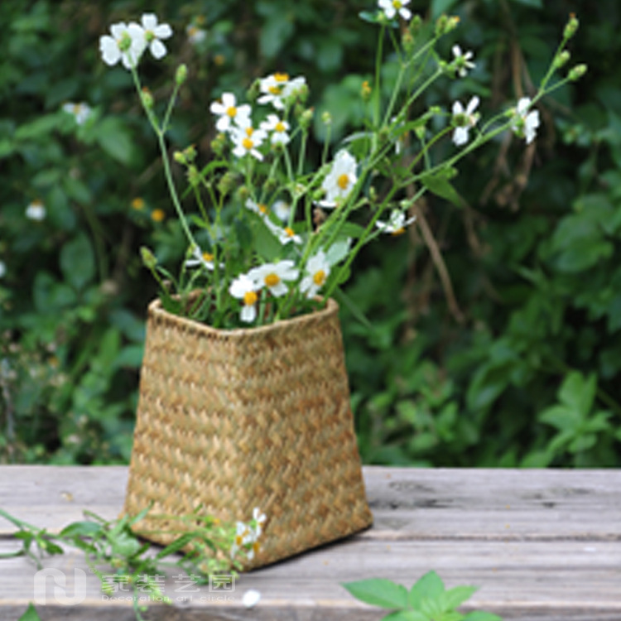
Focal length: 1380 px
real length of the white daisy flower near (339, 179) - 3.4 centimeters.
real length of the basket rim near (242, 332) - 11.4 centimeters.
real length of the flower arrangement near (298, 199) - 30.1 centimeters.
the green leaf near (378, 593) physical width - 1.6 centimeters.
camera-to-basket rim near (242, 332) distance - 81.4 centimeters.
